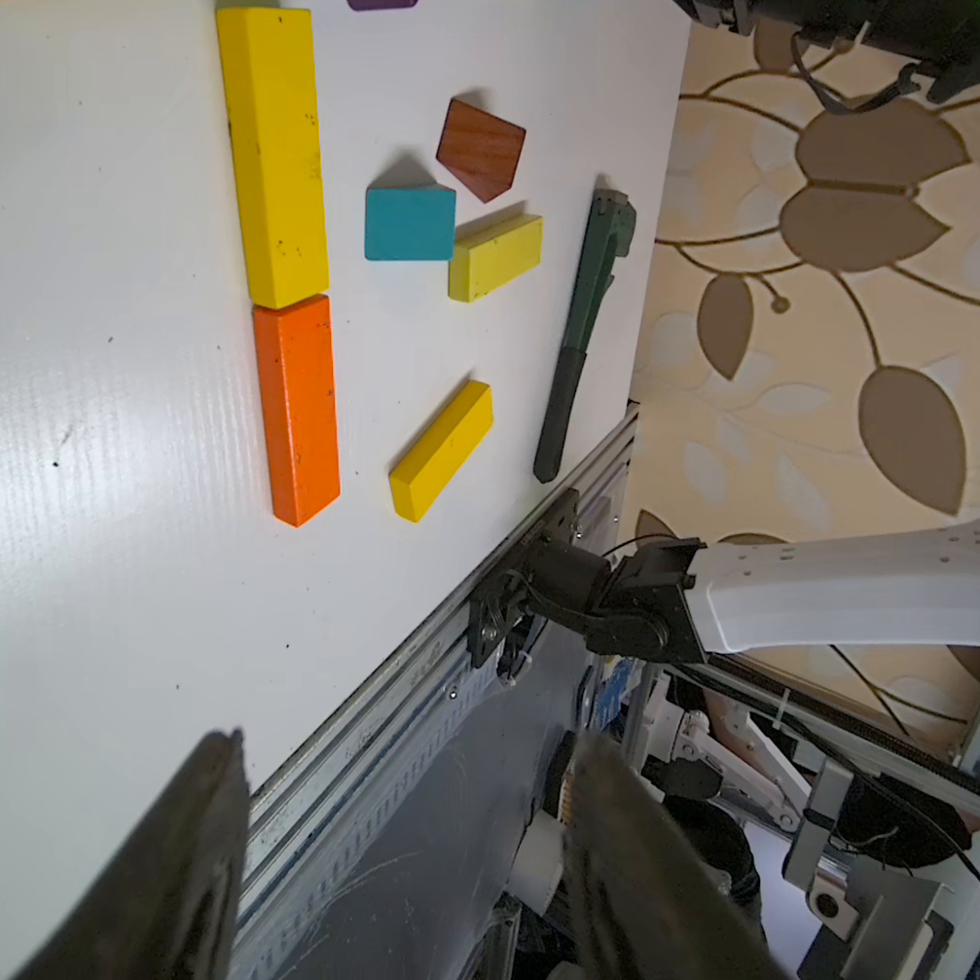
Work out how far the yellow bar at x=265, y=37 is from the camera's viewpoint.
1) 14 centimetres 2) 10 centimetres 3) 21 centimetres 4) 7 centimetres
3

How wide is the yellow bar at x=265, y=37 from the gripper's point of view?
1) 6 centimetres 2) 2 centimetres 3) 1 centimetre 4) 3 centimetres
4

